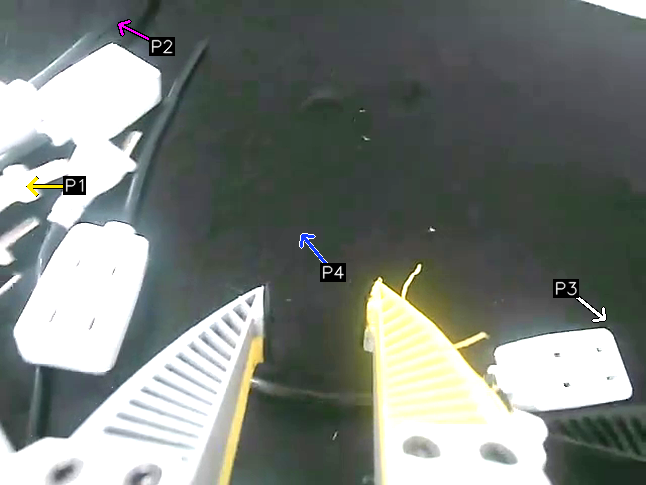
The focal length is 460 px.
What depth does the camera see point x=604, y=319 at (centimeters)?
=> It's roughly 23.6 centimeters from the lens.
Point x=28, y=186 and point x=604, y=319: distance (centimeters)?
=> Approximately 27.8 centimeters.
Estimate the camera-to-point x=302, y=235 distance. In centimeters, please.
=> That's 22.6 centimeters.
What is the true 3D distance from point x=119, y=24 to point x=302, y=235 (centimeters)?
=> roughly 18.2 centimeters
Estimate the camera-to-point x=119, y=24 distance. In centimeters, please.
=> About 28.4 centimeters.
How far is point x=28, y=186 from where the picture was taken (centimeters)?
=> Around 19.0 centimeters.
